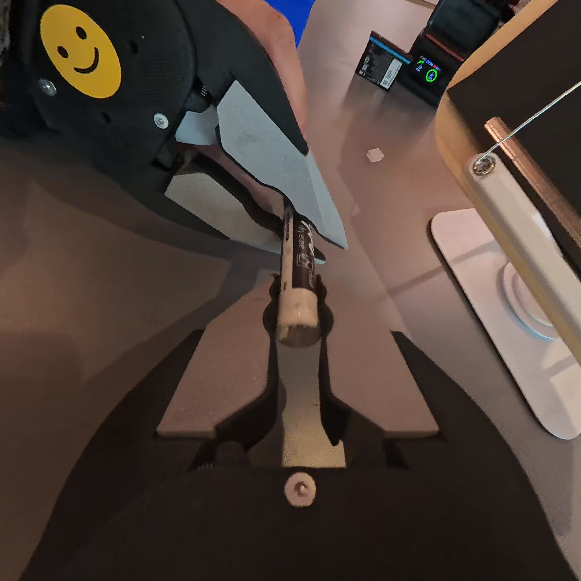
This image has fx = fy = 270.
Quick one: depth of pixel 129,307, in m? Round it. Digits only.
0.16
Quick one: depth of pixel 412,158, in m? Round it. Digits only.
0.31
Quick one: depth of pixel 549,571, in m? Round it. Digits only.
0.04
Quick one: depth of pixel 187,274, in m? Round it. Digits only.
0.18
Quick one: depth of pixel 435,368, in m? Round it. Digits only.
0.08
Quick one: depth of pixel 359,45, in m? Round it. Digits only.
0.39
